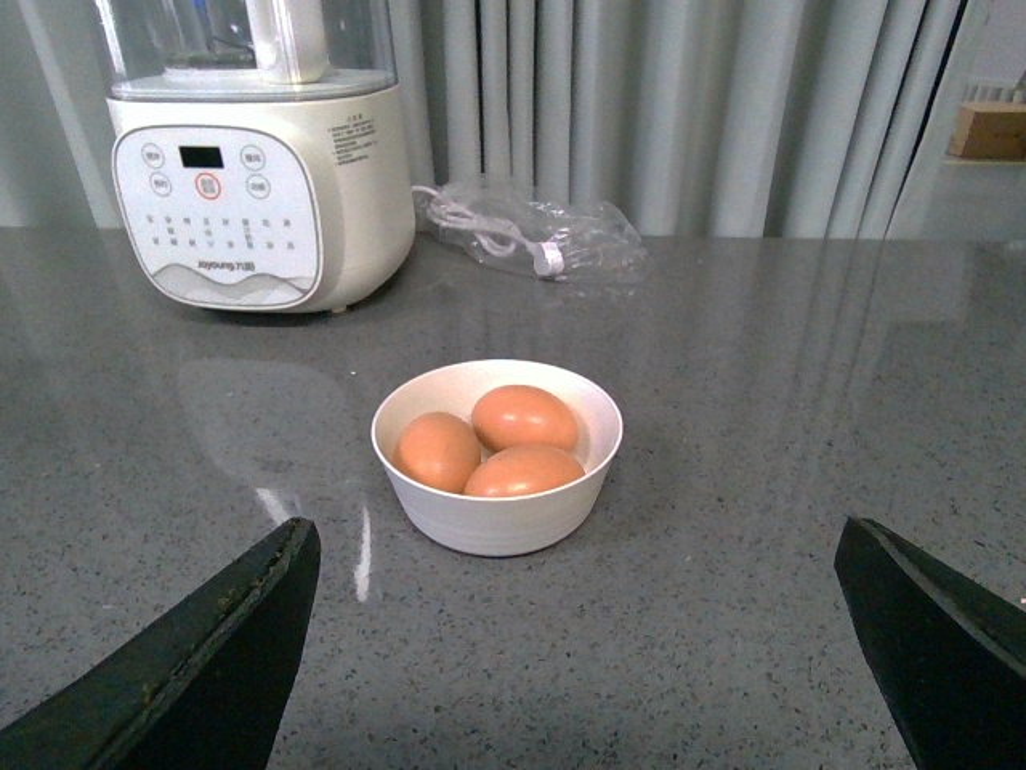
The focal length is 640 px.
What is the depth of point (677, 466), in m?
0.35
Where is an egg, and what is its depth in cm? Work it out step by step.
Pixel: (525, 469)
Edges: (470, 476), (579, 462)
Size in the image = sqrt((579 - 470)^2 + (476 - 462)^2) = 110 px
True size ≈ 5.0 cm
Depth = focal length * true size / size in the image = 640 * 5.0 / 110 = 29.1 cm
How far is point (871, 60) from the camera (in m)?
0.61
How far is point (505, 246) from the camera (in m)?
0.62
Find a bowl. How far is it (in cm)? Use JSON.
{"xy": [472, 525], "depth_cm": 26.9}
